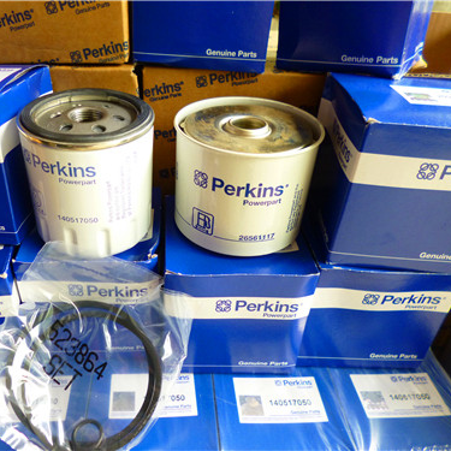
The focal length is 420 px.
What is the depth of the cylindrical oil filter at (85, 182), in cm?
26.6
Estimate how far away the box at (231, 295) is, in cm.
30.6
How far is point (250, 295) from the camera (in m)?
0.26
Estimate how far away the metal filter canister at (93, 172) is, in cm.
26.6
